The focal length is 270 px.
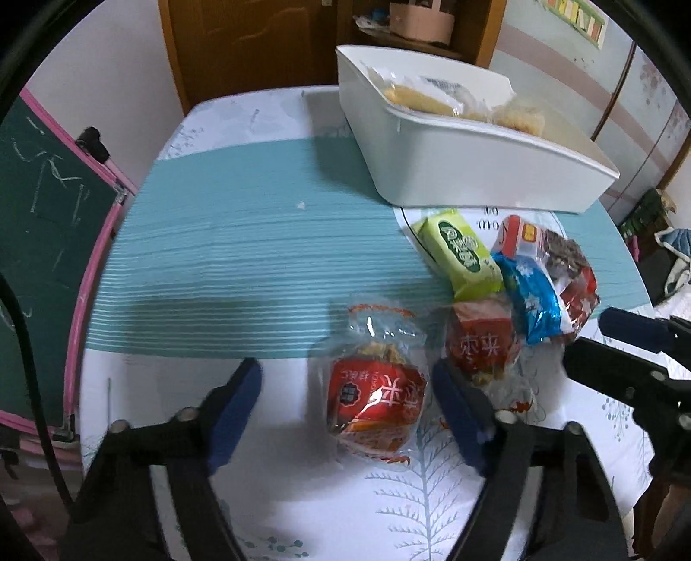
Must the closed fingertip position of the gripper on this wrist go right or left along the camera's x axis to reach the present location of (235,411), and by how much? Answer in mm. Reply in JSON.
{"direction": "left", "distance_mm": 36}

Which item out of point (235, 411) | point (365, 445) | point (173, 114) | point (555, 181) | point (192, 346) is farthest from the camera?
point (173, 114)

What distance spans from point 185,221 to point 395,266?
17.6 centimetres

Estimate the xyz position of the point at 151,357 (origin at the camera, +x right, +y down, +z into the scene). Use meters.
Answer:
(-0.128, 0.043, 0.139)

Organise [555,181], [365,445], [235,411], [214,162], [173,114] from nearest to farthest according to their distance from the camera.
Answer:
[235,411] < [365,445] < [555,181] < [214,162] < [173,114]

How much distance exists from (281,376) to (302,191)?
0.15 meters

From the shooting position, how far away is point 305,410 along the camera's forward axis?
13.3 centimetres

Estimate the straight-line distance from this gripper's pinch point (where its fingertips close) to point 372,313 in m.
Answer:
0.03

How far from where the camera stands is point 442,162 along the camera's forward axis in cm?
15.6

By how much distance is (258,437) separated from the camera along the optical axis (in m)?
0.12

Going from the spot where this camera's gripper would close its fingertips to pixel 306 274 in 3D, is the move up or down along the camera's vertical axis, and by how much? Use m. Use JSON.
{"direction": "up", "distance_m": 0.047}

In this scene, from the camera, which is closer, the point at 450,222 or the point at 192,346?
the point at 192,346

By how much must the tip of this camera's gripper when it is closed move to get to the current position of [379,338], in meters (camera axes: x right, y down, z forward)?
(0.019, -0.011, 0.002)

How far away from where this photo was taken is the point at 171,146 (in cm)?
25.3

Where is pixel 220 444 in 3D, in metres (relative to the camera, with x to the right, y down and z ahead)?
(-0.036, 0.045, 0.063)

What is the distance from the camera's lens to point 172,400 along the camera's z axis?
128mm

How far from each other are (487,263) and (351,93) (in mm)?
207

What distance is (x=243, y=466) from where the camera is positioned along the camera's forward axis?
0.12m

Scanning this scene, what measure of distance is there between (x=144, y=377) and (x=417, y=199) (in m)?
0.24

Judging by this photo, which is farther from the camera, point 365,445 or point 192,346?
point 192,346

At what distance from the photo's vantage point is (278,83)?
3.410 ft

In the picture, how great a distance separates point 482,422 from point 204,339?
0.15 meters

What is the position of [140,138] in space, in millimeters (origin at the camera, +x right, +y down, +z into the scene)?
(-860, -652, 733)

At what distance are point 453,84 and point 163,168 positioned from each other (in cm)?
33.3

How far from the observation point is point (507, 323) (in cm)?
12.6

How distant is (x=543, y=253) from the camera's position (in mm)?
164

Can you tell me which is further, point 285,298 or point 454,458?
point 285,298
